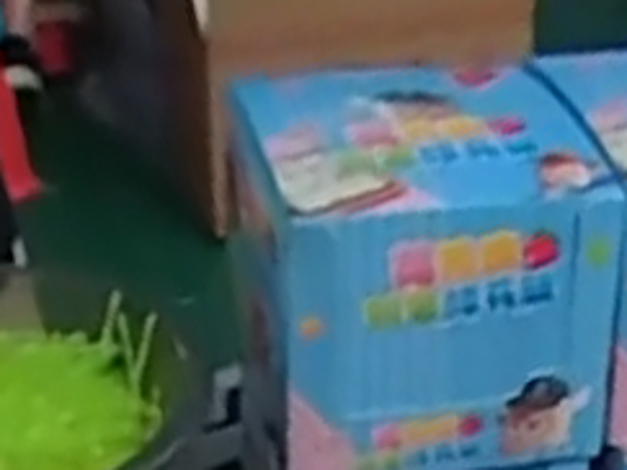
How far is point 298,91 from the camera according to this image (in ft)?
2.716

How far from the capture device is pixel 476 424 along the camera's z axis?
75.5 centimetres

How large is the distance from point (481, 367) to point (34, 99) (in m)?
2.256

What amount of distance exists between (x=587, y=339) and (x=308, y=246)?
0.141 m

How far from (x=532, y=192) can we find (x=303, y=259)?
105 mm

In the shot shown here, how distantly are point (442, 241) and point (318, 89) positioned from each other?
14.8cm

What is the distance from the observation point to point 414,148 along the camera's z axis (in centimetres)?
75.4

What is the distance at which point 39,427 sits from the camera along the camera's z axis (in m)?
0.679

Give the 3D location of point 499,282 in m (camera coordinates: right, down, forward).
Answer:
(0.080, 0.020, 0.728)

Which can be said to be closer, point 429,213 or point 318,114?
point 429,213

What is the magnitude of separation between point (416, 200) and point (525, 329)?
3.04 inches

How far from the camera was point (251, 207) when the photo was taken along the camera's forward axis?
30.52 inches

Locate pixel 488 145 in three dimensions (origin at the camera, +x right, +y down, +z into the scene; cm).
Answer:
(7.8, -4.0, 75.5)

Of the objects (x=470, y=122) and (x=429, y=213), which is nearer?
(x=429, y=213)

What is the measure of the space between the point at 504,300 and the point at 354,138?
0.101 meters

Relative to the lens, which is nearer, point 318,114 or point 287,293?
point 287,293

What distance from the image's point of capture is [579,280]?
0.737 metres

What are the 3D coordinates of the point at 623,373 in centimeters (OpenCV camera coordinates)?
(14.0, 6.2, 76.3)

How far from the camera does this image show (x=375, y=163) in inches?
29.20

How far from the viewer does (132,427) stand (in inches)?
27.66

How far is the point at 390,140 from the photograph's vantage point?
76.2 cm
